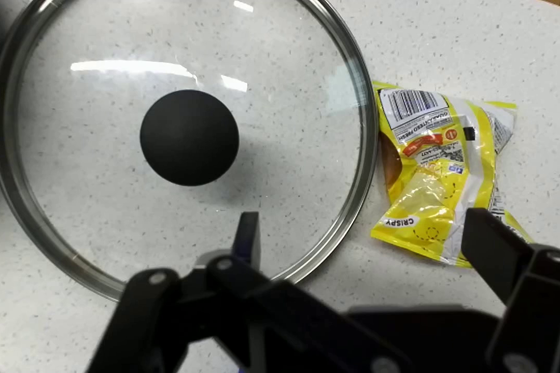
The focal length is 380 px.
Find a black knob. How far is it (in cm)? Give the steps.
Location: (190, 138)
Edge pixels: (154, 103), (224, 173)
Size in the image = sqrt((224 - 154)^2 + (173 - 103)^2) = 99 px
Physical size ≈ 5.8 cm
Depth = focal length * physical size / size in the image = 380 * 5.8 / 99 = 22.3 cm
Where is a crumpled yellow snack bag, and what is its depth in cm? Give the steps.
Location: (438, 171)
Edge pixels: (450, 264), (452, 96)
Size in the image = sqrt((452 - 450)^2 + (264 - 96)^2) = 168 px
Physical size ≈ 12.2 cm
Depth = focal length * physical size / size in the image = 380 * 12.2 / 168 = 27.6 cm
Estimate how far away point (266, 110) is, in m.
0.298
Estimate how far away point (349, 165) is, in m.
0.315
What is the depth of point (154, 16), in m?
0.277
